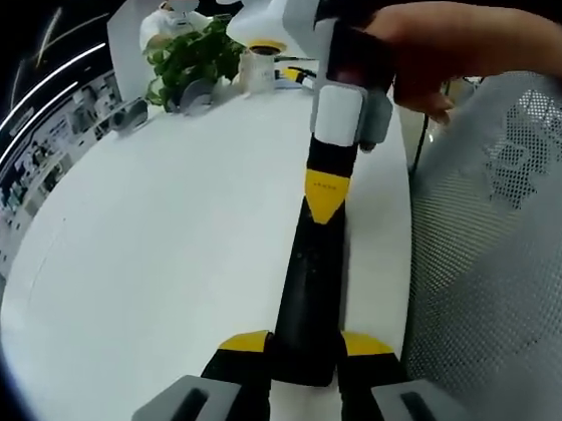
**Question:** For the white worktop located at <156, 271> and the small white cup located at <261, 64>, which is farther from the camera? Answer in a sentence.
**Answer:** When the white worktop located at <156, 271> and the small white cup located at <261, 64> are compared by camera distance, the farther is the small white cup.

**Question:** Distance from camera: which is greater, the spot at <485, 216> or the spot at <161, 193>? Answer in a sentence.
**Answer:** Between the spot at <161, 193> and the spot at <485, 216>, the one that lies farther from the camera is the spot at <161, 193>.

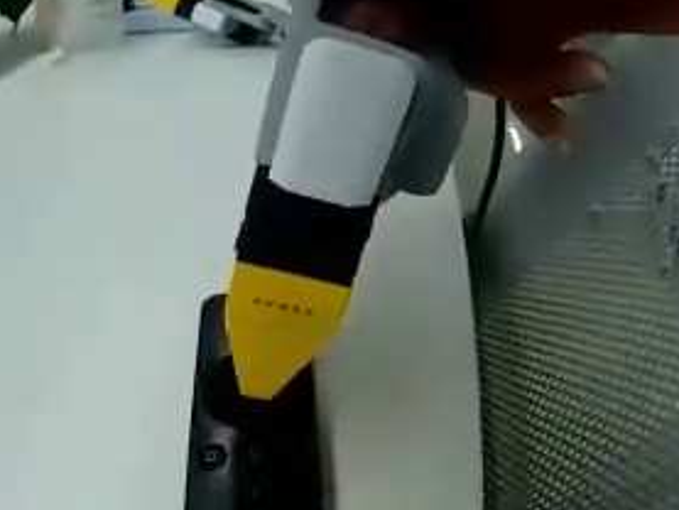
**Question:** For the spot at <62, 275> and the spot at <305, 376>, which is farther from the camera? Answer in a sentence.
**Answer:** When the spot at <62, 275> and the spot at <305, 376> are compared by camera distance, the farther is the spot at <62, 275>.

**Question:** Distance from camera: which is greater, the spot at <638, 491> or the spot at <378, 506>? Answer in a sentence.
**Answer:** Between the spot at <378, 506> and the spot at <638, 491>, the one that lies farther from the camera is the spot at <378, 506>.

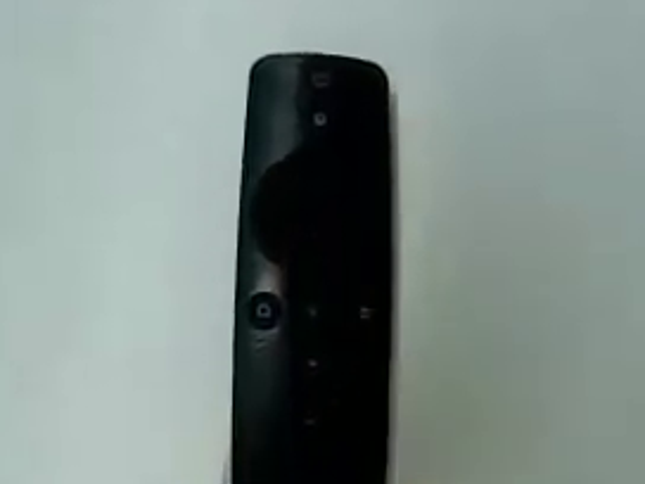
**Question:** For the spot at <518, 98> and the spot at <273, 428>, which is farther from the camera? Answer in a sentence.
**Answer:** When the spot at <518, 98> and the spot at <273, 428> are compared by camera distance, the farther is the spot at <518, 98>.

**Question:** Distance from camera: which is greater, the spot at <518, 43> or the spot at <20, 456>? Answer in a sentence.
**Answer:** Between the spot at <20, 456> and the spot at <518, 43>, the one that lies farther from the camera is the spot at <518, 43>.

